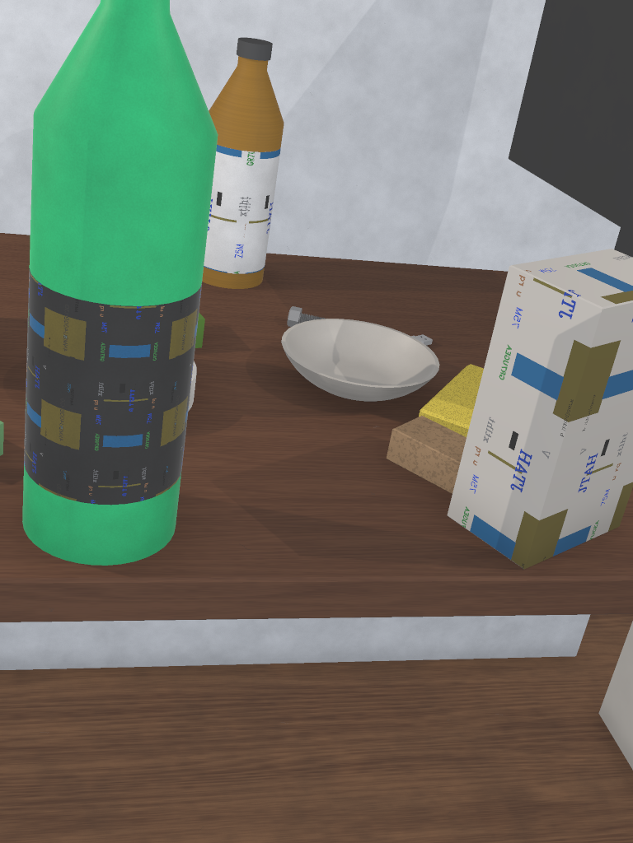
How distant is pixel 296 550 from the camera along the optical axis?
0.623 meters

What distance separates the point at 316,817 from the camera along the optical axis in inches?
51.30

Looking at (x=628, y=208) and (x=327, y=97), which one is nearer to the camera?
(x=628, y=208)

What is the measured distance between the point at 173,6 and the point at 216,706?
893 mm

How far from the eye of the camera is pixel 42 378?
0.540 metres

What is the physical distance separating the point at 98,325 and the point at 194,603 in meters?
0.172

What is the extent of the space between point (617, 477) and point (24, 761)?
933mm

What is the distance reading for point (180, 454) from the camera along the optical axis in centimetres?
59.0

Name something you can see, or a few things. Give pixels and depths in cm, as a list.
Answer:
- bottle (243, 171): 92.8 cm
- box (428, 451): 71.1 cm

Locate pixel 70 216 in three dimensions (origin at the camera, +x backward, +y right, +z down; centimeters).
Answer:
(-49.3, -11.5, -9.6)

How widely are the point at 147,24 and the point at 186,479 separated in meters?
0.293

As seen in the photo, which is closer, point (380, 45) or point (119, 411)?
point (119, 411)

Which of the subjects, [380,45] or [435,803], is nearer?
[380,45]

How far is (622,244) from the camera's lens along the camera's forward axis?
0.903 metres

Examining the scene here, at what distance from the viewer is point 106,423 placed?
540 millimetres

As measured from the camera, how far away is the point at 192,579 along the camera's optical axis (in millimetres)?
585

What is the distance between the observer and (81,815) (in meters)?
1.252

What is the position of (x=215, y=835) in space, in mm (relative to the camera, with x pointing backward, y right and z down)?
(-1256, -120, 493)
